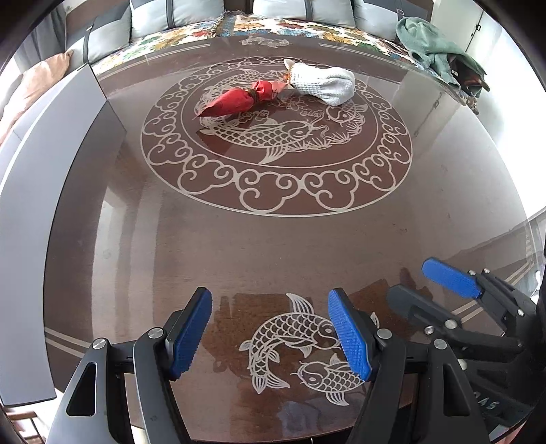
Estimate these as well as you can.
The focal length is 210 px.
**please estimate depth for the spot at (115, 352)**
6.2 cm

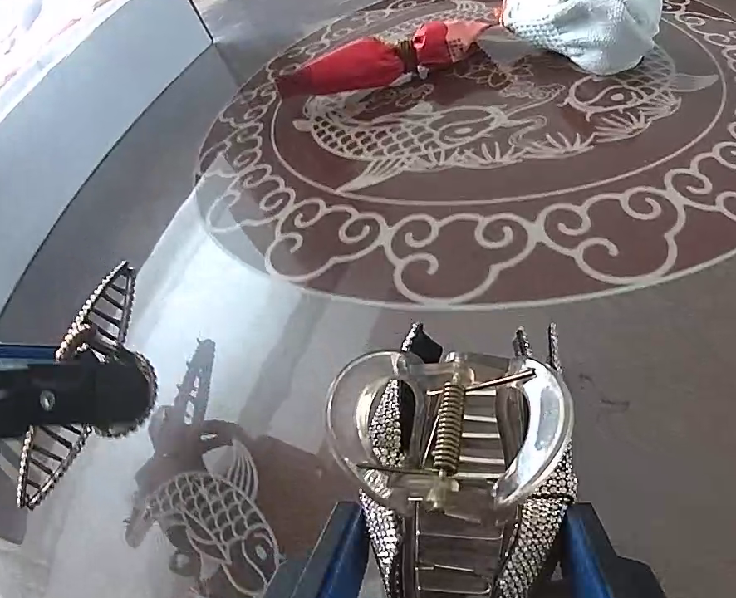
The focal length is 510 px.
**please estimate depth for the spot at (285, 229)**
22.9 cm

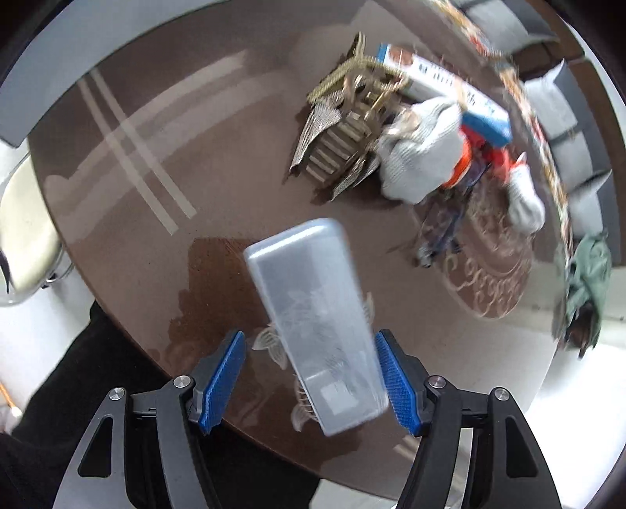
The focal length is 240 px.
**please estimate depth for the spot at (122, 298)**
10.9 cm

